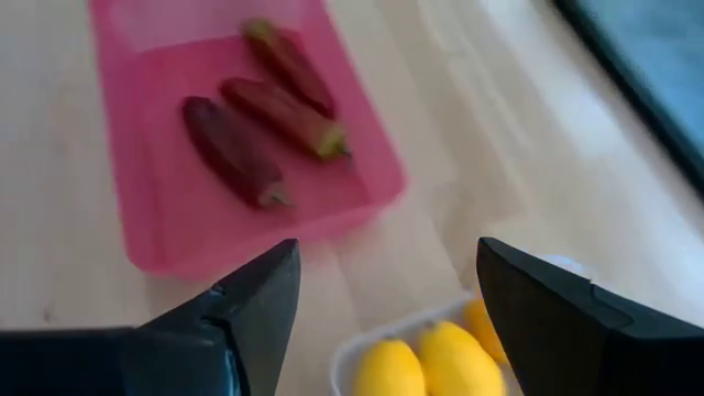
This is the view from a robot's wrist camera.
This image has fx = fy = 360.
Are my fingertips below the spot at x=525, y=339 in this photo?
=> No.
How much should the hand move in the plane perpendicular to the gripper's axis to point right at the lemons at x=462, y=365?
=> The move is 6.3 cm right and 12.9 cm down.
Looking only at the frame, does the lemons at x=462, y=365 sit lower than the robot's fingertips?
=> Yes.
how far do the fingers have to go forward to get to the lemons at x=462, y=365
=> 8.6 cm from the fingertips.
